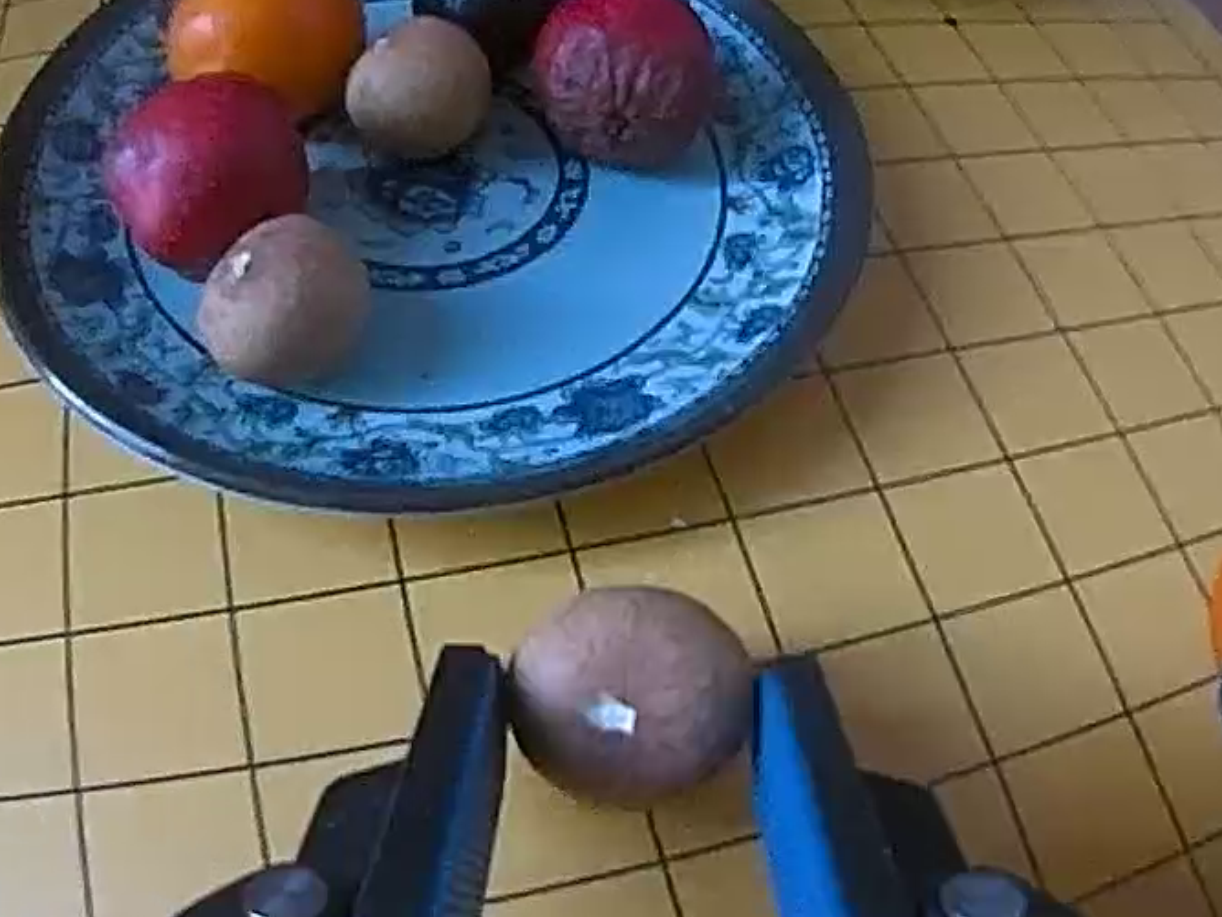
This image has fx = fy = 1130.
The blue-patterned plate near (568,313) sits 175mm from the camera.
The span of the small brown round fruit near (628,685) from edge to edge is 26mm.
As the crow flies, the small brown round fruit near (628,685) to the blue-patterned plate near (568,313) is 75mm.
